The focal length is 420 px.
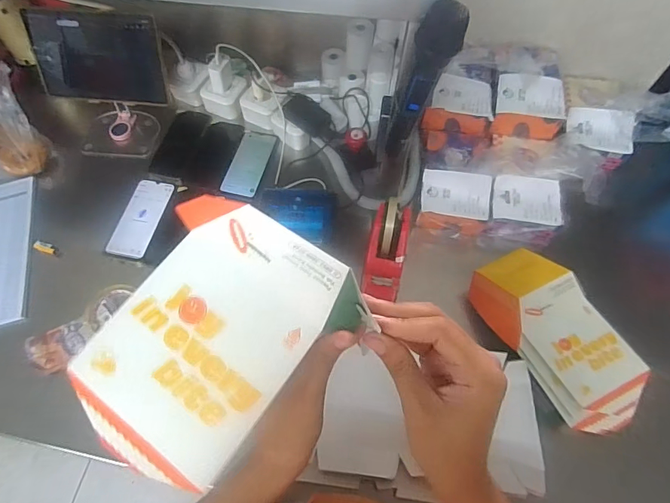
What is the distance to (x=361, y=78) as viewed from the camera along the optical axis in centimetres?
80.9

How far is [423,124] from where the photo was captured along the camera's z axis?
2.508ft

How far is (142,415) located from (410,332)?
16.7cm

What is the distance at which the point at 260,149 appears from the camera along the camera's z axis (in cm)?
81.9

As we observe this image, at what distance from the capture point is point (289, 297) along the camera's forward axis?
270 millimetres

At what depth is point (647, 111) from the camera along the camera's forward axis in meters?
0.731

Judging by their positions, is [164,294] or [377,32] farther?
[377,32]

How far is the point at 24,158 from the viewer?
29.91 inches

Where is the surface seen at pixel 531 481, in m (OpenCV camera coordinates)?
(0.246, 0.288, 0.581)

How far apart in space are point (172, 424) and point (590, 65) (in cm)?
92.1

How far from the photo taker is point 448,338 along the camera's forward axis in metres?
0.273

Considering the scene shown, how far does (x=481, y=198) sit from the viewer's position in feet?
2.315

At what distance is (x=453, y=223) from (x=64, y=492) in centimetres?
129.1

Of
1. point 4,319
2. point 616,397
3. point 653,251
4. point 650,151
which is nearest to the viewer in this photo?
point 616,397

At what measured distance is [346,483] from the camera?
55.8 centimetres

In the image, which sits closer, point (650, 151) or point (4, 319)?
point (4, 319)

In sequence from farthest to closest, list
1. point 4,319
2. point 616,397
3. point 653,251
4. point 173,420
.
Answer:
point 653,251
point 4,319
point 616,397
point 173,420

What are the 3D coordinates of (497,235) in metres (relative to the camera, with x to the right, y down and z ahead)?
(0.277, -0.030, 0.752)

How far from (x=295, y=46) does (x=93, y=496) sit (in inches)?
52.17

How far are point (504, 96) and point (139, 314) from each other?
70.2 cm

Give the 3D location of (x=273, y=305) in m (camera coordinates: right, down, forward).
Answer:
(-0.040, 0.033, 0.266)

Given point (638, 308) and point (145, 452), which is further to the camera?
point (638, 308)

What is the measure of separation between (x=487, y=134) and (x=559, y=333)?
0.359 m
